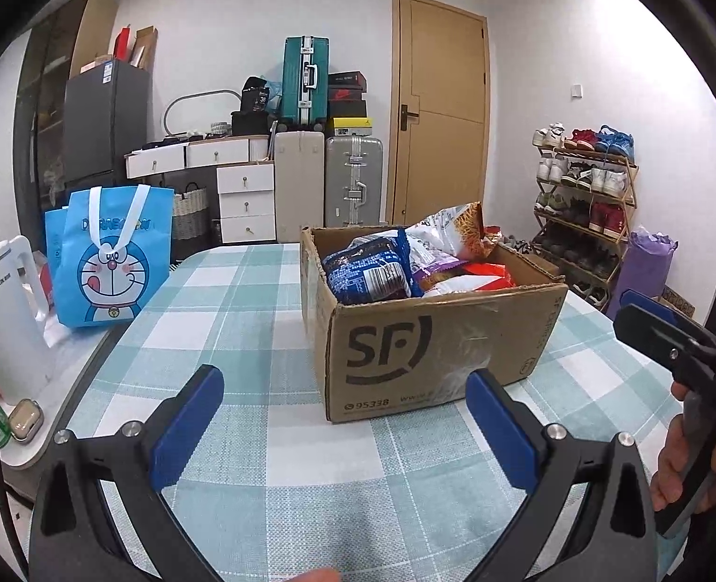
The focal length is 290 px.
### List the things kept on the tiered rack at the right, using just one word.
Shoes

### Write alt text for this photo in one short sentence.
Gripper jaws in front of a box of colorful packets on a table.

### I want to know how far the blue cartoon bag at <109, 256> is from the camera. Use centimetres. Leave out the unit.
43.2

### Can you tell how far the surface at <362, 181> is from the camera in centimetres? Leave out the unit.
230.1

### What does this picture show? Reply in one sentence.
An open cardboard box full of shiny packets sits on a table with a checked cloth, with gripper jaws in front and a room behind it.

